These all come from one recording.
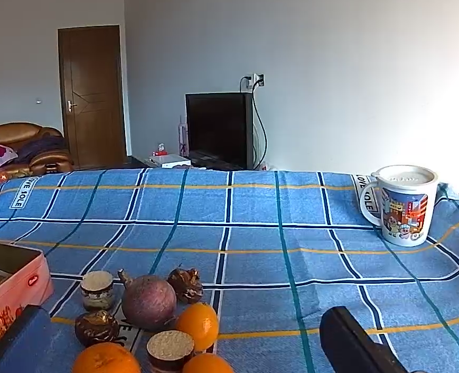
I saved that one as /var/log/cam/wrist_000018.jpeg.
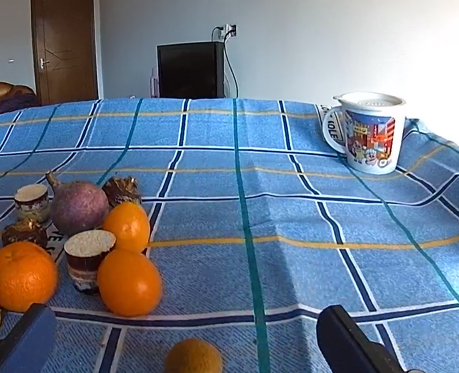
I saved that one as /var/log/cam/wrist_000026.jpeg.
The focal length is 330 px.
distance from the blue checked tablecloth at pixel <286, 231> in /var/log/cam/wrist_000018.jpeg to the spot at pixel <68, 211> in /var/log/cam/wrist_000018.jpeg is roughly 35.3 centimetres
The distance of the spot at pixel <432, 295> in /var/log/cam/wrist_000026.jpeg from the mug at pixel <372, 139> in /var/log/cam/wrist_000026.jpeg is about 24.1 centimetres.
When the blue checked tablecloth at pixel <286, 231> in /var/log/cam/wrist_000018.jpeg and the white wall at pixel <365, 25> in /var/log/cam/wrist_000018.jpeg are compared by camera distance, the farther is the white wall.
